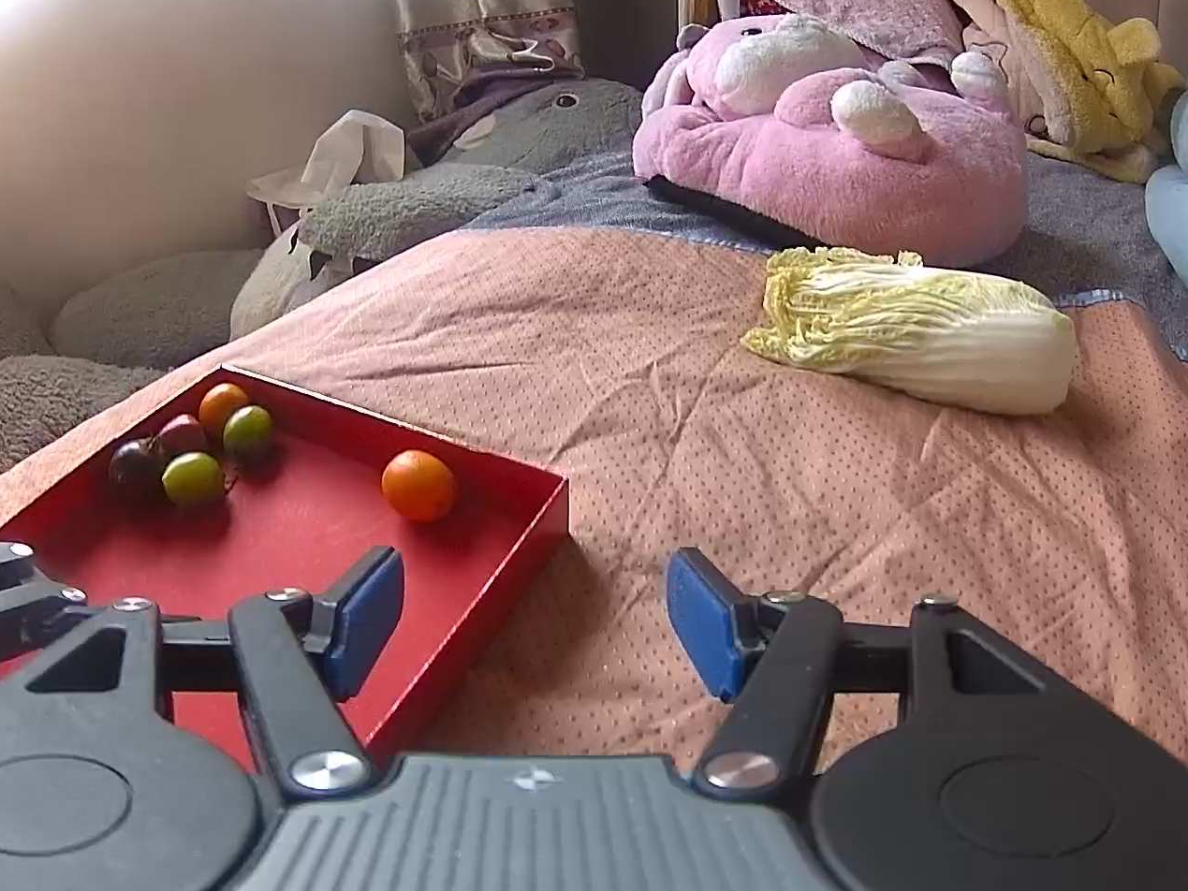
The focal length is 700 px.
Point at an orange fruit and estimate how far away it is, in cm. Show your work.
Position in the image: (420, 485)
Edge pixels: (384, 469), (453, 503)
Size in the image = √((453 - 384)² + (503 - 469)²) = 77 px
Physical size ≈ 3.6 cm
Distance from the camera = focal length × physical size / size in the image = 700 × 3.6 / 77 = 32.7 cm
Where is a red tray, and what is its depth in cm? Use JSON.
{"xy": [290, 523], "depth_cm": 33.1}
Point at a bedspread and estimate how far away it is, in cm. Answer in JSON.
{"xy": [1117, 532], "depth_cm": 24.8}
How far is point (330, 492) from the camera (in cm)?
34.8
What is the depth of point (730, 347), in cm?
42.8
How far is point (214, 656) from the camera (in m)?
0.08
